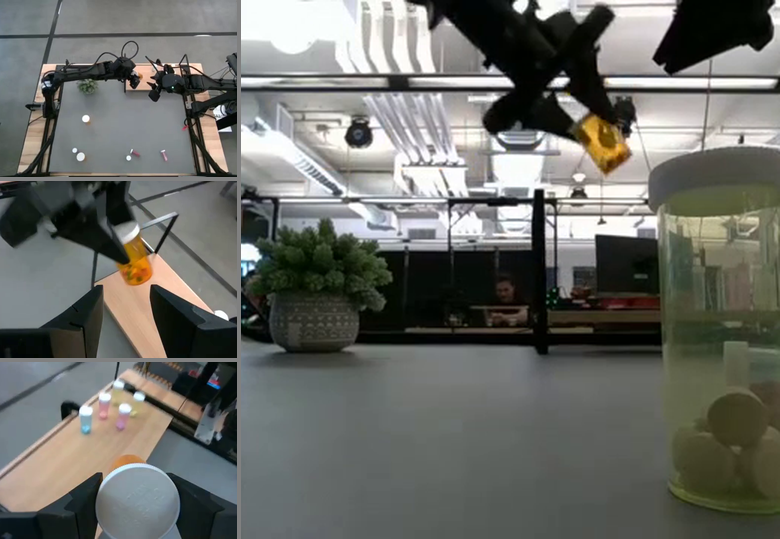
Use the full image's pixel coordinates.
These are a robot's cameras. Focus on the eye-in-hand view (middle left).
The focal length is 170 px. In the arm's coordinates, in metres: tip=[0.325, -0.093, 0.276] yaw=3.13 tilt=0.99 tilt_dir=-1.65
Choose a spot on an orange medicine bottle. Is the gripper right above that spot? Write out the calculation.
Orange medicine bottle: pixel (135, 266)
Where the gripper would land: (104, 355)
Offset right in the picture ≈ 0.019 m
Offset up in the picture ≈ 0.062 m
Picture right, in the arm's axes = (cos(yaw), sin(yaw)) = (cos(3.13), sin(3.13)) = (-1.000, 0.012)
Picture up, in the arm's axes = (-sin(yaw), cos(yaw)) = (-0.012, -1.000)
Move = offset right × picture right + offset up × picture up = 0.019 × (-1.000, 0.012) + 0.062 × (-0.012, -1.000) = (-0.020, -0.062) m
Goal = tip + move = (0.325, -0.093) + (-0.020, -0.062) = (0.305, -0.155) m
Length of the move = √((-0.020)² + (-0.062)²) = 0.065 m
Lined up (within 0.02 m)? 0.065 ≥ 0.02, so no
